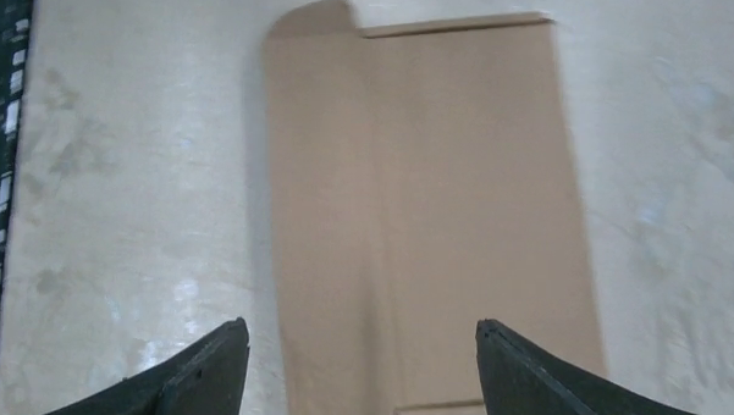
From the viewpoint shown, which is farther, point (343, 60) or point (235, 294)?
point (235, 294)

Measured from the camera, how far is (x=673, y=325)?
0.908ft

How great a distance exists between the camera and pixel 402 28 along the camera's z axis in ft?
0.84

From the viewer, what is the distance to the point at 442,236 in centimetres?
23.8

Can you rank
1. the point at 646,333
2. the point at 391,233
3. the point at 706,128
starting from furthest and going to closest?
the point at 706,128, the point at 646,333, the point at 391,233

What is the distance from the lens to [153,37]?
318 mm

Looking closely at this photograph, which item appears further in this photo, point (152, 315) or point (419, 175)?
point (152, 315)

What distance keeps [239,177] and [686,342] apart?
0.26 metres

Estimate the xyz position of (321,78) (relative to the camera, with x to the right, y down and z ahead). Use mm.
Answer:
(-21, -61, 253)

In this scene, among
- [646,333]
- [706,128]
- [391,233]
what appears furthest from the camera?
[706,128]

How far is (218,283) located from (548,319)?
6.74 inches

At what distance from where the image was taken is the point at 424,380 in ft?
0.74

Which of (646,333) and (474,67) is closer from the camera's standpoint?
(474,67)

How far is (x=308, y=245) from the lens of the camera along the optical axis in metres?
0.24

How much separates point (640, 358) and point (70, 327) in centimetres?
30.6

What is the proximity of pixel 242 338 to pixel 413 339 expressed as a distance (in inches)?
4.18

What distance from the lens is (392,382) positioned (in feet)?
0.74

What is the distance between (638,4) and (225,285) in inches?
11.36

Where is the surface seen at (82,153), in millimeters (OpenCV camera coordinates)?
(-164, -31, 305)

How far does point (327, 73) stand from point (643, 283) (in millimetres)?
199

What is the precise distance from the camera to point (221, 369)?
12.0cm

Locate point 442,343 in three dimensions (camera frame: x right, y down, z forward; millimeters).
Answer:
(33, 59, 229)

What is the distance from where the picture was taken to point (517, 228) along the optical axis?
0.779 ft
